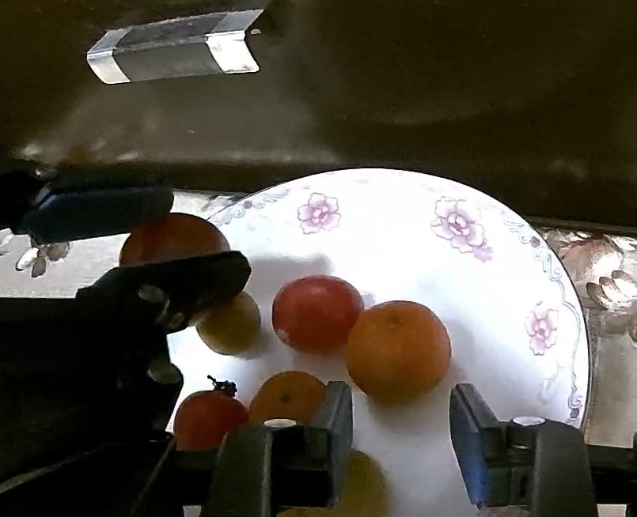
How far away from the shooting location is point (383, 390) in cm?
18.7

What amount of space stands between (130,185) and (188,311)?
0.047 meters

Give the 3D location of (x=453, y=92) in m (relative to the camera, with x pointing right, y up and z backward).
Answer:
(0.051, 0.064, -0.214)

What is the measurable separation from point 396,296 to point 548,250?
0.210 ft

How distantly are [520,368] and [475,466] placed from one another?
0.093 metres

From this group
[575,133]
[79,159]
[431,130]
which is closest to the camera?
[575,133]

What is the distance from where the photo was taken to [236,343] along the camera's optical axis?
0.230m

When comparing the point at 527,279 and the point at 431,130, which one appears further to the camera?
the point at 431,130

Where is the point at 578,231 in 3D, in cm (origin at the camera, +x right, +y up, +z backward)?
(10.5, 1.1, -22.1)

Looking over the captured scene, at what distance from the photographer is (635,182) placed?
0.210 meters

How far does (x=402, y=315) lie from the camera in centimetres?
18.8

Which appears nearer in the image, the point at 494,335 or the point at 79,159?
the point at 494,335

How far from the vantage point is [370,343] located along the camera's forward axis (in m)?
0.188

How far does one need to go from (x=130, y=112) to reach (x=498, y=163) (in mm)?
189

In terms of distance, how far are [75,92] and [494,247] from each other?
23.6 cm

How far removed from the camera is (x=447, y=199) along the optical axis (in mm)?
222

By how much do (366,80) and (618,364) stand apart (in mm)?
145

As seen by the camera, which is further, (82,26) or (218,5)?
(82,26)

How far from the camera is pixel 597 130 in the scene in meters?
0.201

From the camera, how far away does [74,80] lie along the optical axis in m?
0.289

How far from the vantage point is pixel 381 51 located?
21.2 cm

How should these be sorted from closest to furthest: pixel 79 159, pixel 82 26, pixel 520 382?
pixel 520 382 → pixel 82 26 → pixel 79 159

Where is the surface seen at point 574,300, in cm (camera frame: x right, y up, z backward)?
(8.0, -1.3, -17.1)
